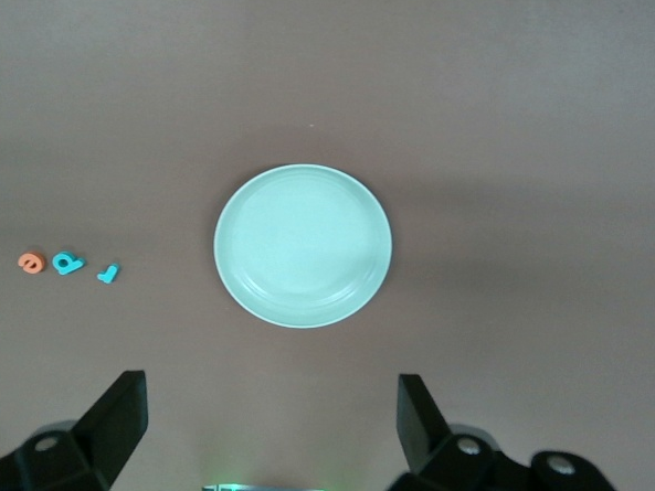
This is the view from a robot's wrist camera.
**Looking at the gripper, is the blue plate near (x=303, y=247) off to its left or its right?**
Right.

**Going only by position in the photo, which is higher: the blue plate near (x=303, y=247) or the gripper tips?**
The blue plate near (x=303, y=247).

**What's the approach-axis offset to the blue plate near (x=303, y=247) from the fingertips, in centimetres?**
33.9cm.

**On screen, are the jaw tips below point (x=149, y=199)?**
Yes.

